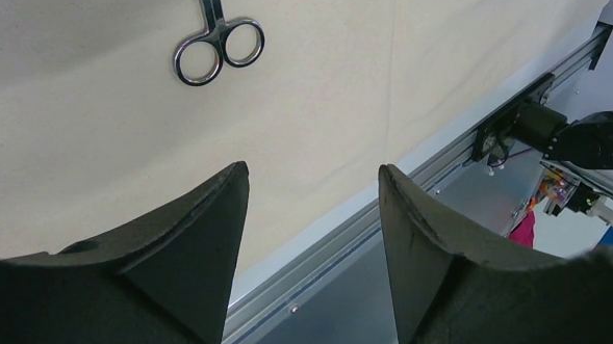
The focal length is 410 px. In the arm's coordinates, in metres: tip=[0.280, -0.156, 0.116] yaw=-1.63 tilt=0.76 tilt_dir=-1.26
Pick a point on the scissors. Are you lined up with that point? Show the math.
Scissors: pixel (216, 33)
Where the gripper would land if it went straight down: (191, 69)
Gap right in the image ≈ 0.016 m
Gap up in the image ≈ 0.016 m
Image right, in the arm's axes = (cos(yaw), sin(yaw)) = (cos(-1.63), sin(-1.63)) = (-0.059, -0.998)
Image up, in the arm's axes = (-sin(yaw), cos(yaw)) = (0.998, -0.059)
Move = gap right × image right + gap up × image up = 0.016 × (-0.059, -0.998) + 0.016 × (0.998, -0.059) = (0.015, -0.017) m
New position = tip + move = (0.280, -0.156) + (0.015, -0.017) = (0.295, -0.173) m
Distance to move = √(0.015² + (-0.017)²) = 0.023 m
Lined up (within 0.02 m)? 0.023 ≥ 0.02, so no
